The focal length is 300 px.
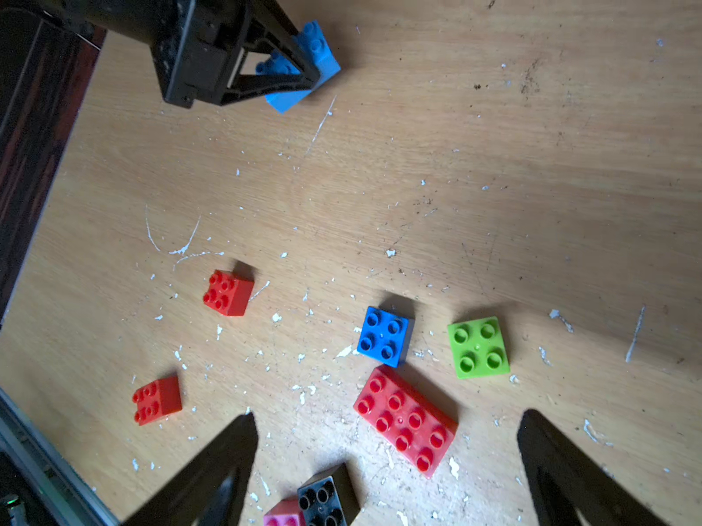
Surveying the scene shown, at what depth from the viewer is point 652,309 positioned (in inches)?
6.05

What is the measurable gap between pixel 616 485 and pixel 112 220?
508 millimetres

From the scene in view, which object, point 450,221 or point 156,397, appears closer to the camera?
point 450,221

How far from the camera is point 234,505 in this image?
0.09 meters

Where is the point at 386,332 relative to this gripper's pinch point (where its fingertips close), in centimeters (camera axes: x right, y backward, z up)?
(1.6, -10.7, 0.5)

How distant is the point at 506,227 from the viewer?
0.20m

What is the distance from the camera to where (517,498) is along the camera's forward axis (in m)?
0.17

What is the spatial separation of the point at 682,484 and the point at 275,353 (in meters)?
0.27

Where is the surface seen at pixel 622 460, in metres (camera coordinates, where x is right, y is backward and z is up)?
(0.152, -0.151, -0.103)

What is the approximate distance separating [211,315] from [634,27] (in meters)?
0.40

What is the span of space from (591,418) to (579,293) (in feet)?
0.22

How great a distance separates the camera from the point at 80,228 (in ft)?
1.43

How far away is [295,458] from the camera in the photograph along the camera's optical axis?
0.24m

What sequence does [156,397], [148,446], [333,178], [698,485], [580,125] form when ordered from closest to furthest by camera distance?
[698,485] → [580,125] → [333,178] → [156,397] → [148,446]

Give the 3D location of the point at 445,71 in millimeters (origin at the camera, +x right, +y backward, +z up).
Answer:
(78, -232, 146)

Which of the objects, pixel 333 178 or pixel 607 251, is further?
pixel 333 178

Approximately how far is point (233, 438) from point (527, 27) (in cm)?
29.5

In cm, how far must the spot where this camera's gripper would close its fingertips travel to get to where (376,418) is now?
11.2

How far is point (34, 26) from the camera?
1.572ft

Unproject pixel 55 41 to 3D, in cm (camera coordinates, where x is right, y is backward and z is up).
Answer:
(-45.2, -49.8, 31.8)

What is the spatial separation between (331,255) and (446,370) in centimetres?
12.5

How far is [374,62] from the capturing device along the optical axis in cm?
26.4

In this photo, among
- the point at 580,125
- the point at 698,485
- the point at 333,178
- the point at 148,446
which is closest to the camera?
the point at 698,485

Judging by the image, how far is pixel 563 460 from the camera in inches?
2.65

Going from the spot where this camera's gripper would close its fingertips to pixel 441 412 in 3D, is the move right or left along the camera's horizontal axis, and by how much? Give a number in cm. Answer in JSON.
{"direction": "right", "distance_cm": 5.2}

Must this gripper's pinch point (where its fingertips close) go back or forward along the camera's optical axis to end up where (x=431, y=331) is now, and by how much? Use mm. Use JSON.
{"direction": "forward", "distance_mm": 113}

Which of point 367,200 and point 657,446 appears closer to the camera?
point 657,446
